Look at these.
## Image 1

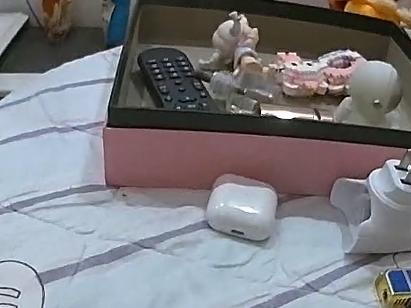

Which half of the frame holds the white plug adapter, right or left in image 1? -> Right.
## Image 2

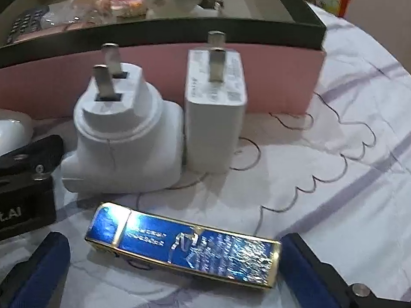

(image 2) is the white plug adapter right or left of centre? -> Left.
